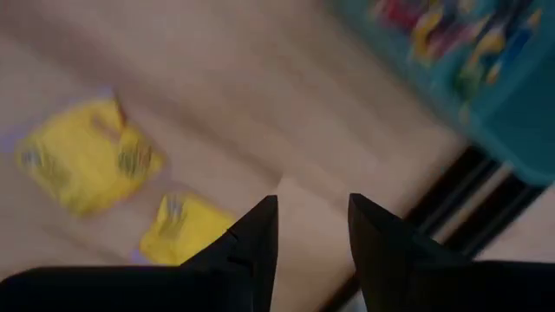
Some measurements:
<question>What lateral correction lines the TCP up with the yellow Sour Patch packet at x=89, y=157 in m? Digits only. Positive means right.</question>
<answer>-0.141</answer>
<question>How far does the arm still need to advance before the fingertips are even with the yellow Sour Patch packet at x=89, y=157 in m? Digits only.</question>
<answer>0.083</answer>
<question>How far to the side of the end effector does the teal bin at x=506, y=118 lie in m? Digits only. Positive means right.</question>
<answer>+0.162</answer>
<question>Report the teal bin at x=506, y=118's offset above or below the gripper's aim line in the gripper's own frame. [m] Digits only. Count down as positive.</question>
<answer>-0.009</answer>
